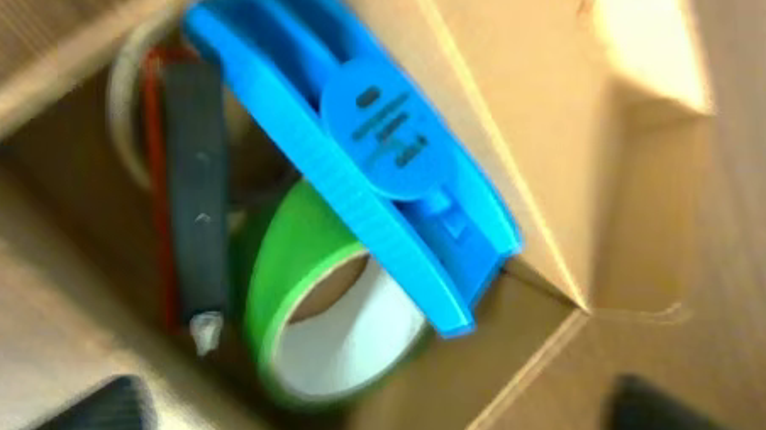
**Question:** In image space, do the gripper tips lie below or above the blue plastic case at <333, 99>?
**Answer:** Below

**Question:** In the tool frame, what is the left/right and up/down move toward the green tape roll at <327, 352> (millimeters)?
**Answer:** Left 26 mm, then down 106 mm

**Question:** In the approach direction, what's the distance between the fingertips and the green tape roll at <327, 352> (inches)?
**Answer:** About 5.3 in

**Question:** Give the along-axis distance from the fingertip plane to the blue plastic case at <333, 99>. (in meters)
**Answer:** About 0.112 m

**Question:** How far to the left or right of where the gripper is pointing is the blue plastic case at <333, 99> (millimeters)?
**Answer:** Left 17 mm

